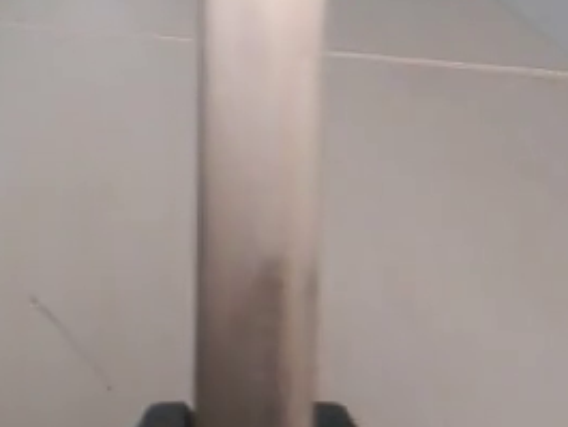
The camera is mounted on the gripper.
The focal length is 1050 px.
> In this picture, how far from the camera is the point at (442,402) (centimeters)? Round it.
38
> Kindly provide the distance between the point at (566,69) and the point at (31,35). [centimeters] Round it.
38
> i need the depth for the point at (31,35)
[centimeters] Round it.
69
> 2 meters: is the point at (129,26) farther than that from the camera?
No.
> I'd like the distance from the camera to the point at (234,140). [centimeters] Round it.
8
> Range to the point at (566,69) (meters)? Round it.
0.77
